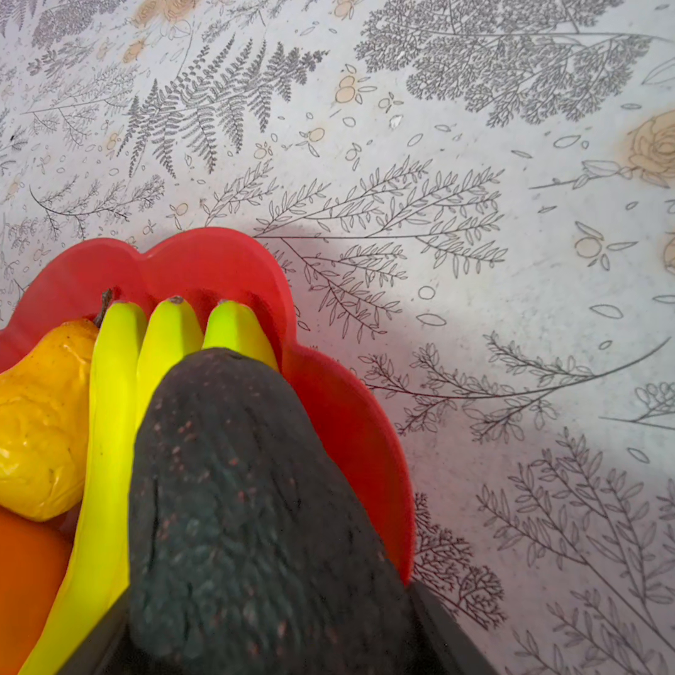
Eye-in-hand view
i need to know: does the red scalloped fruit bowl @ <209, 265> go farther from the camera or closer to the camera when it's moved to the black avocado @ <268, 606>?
closer
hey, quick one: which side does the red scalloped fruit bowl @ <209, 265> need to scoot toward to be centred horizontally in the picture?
right
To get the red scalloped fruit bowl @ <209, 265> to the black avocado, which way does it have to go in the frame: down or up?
down
